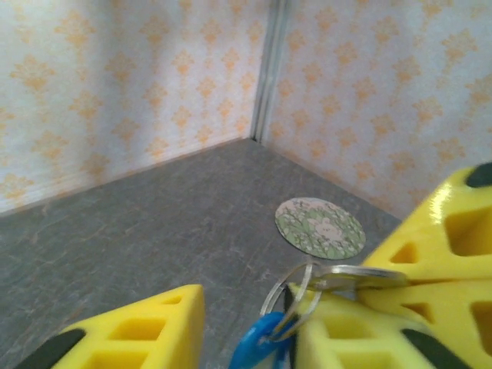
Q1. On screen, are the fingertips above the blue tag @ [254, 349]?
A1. Yes.

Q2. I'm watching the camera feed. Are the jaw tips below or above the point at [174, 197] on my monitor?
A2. In the image, the jaw tips are below the point at [174, 197].

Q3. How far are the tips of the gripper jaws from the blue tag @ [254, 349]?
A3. The fingertips are 0.016m from the blue tag @ [254, 349].

